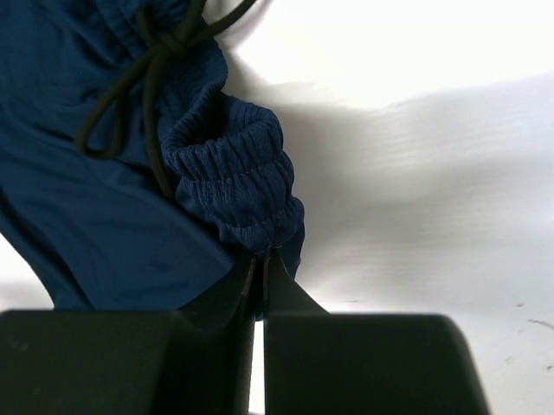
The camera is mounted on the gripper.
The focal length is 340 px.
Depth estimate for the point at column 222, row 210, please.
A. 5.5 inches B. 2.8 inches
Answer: A.
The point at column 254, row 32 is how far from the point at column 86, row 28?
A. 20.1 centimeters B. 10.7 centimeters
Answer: B.
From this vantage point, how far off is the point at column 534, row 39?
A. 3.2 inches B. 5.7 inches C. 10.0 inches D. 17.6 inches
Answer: B.
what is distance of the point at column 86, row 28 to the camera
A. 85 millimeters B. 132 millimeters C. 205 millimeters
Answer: C.
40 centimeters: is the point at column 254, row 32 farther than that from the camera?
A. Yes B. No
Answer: B.
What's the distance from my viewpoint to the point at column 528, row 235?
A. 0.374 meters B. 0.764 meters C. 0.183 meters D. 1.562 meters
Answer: C.
